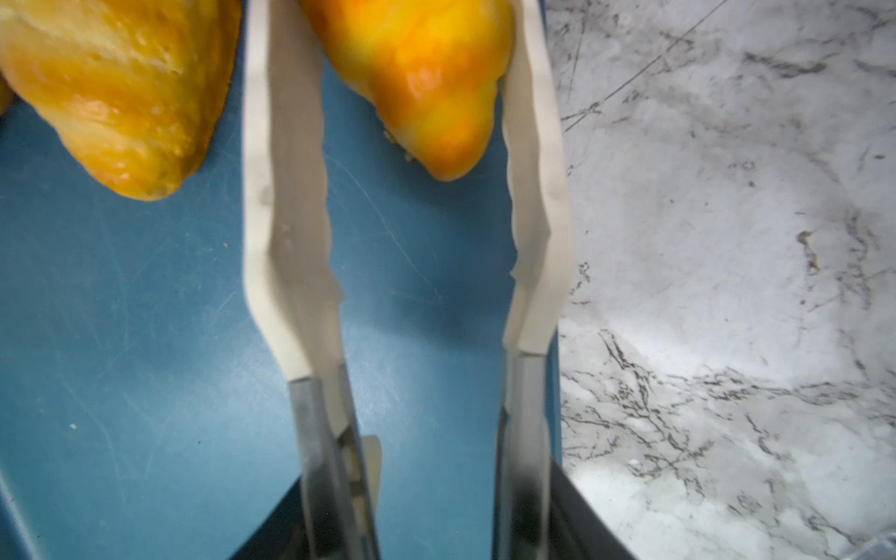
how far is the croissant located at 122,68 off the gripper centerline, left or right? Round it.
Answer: 3 inches to the left
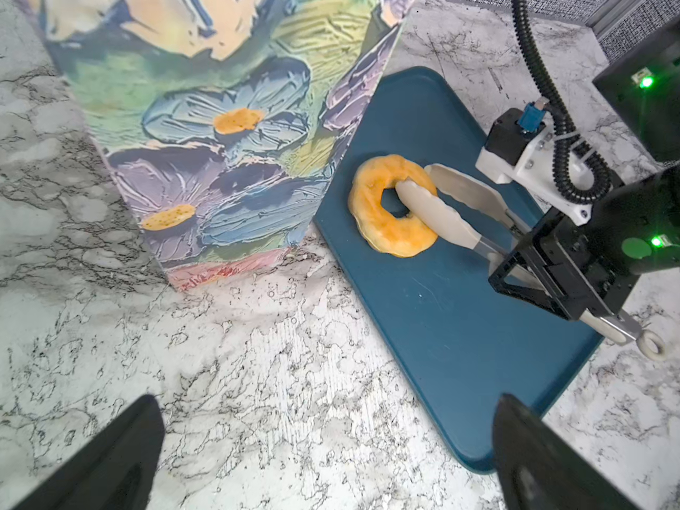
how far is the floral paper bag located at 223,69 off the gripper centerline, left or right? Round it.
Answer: 1 inch to the left
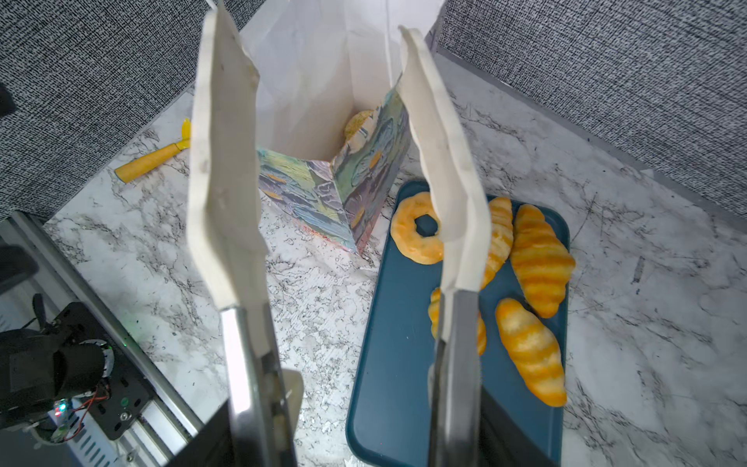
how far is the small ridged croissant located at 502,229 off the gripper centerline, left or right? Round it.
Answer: 8 inches to the right
